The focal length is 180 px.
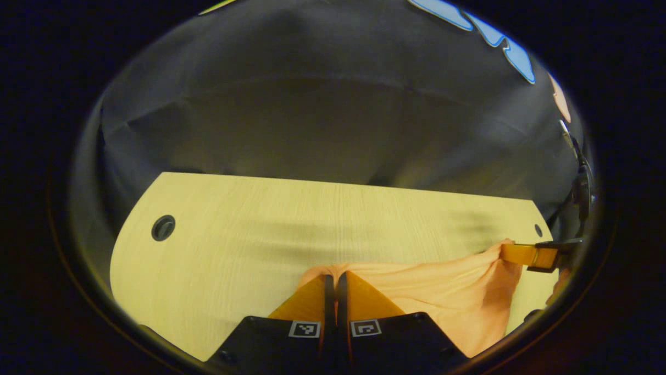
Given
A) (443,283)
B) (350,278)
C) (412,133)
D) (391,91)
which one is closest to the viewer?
(350,278)

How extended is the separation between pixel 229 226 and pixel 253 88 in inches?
8.80

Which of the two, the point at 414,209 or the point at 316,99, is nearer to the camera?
the point at 316,99

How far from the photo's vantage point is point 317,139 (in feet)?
0.819

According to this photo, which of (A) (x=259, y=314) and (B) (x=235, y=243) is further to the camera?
(B) (x=235, y=243)

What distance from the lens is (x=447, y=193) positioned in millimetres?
327

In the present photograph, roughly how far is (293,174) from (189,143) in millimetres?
215

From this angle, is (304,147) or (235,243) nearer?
(235,243)

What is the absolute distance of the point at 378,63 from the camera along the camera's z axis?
0.167 metres

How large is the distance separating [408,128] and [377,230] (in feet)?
0.585

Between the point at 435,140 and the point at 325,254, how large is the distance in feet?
0.848

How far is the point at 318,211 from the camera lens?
0.852ft

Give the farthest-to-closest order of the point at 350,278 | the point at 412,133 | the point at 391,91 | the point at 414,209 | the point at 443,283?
the point at 414,209, the point at 412,133, the point at 391,91, the point at 443,283, the point at 350,278

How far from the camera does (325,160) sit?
0.277 metres

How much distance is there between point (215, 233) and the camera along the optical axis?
0.204 m

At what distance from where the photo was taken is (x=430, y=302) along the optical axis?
14.0cm

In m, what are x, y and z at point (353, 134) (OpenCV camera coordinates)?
(0.029, -0.087, 0.245)

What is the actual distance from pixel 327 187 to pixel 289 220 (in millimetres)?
97

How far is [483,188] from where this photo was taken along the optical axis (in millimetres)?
318

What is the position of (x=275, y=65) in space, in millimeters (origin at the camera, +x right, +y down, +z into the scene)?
(-74, -180, 167)

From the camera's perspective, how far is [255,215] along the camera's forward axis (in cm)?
24.0

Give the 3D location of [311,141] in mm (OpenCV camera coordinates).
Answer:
(-31, -78, 251)

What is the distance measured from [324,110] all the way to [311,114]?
0.018 metres
